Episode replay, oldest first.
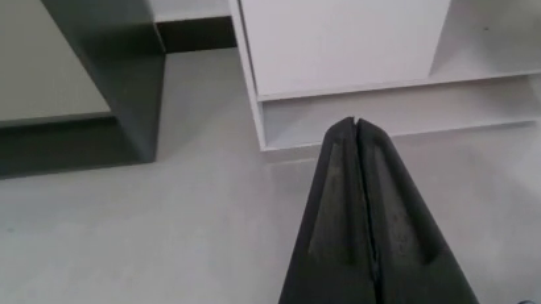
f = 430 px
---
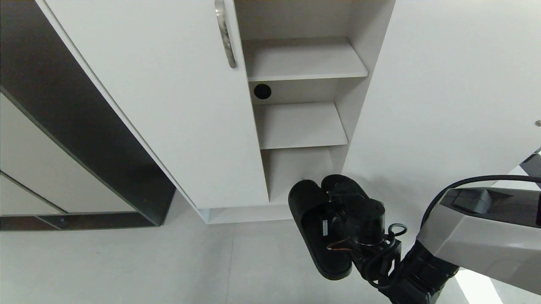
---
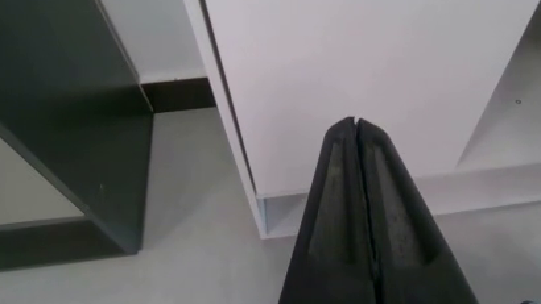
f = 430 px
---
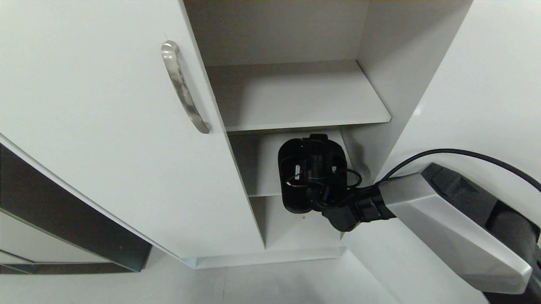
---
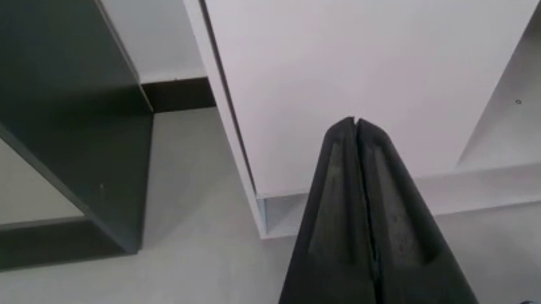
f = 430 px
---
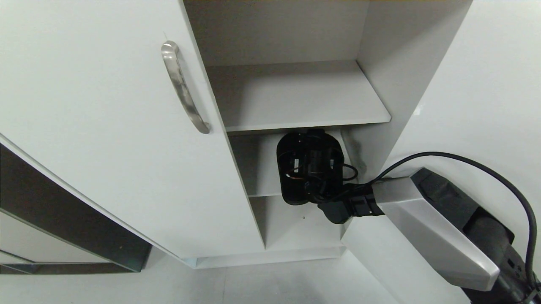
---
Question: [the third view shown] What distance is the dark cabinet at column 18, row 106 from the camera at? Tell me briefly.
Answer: I'd say 15.6 inches.

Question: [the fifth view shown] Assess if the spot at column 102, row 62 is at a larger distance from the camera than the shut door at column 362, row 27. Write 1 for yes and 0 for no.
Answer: 1

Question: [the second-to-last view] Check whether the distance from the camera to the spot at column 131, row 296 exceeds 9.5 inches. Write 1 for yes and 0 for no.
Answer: 1

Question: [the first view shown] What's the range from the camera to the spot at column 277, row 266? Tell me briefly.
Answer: About 23.7 inches from the camera.

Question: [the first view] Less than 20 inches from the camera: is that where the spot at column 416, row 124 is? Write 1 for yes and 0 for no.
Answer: 0

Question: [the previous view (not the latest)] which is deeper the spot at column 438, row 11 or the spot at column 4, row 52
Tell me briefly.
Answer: It's the spot at column 4, row 52.

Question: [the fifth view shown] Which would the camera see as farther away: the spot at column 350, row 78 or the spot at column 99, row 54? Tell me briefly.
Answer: The spot at column 99, row 54 is deeper.

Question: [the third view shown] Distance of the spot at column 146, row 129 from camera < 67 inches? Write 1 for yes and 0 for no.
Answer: 1

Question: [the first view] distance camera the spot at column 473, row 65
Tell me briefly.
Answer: 23.1 inches, roughly.

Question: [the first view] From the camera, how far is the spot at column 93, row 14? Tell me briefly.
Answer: Roughly 21.4 inches.

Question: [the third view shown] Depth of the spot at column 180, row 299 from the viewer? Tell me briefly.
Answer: Somewhere near 23.2 inches.

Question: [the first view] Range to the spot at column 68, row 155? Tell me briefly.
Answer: About 27.0 inches.

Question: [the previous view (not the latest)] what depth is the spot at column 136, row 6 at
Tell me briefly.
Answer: Estimated at 24.0 inches.

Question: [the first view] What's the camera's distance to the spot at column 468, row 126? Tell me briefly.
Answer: Looks like 26.6 inches.

